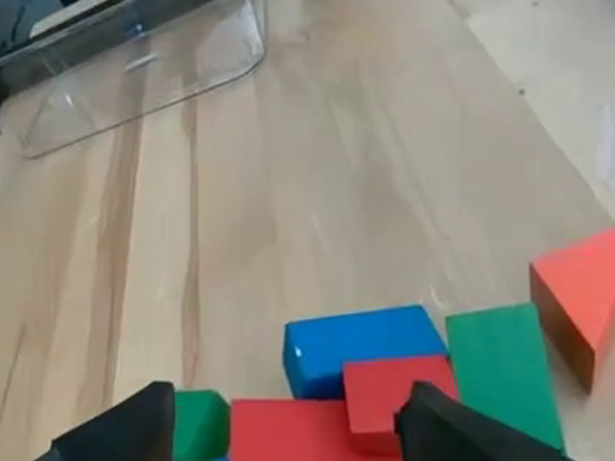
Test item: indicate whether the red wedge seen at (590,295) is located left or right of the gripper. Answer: Right.
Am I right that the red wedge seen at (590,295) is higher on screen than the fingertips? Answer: Yes.
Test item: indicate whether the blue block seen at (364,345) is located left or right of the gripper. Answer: Right.
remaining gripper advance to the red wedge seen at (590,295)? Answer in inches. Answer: 2.9 inches.
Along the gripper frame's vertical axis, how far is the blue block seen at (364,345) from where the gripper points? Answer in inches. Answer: Down 1.4 inches.
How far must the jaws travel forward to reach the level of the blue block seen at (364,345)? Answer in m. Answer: 0.105 meters.
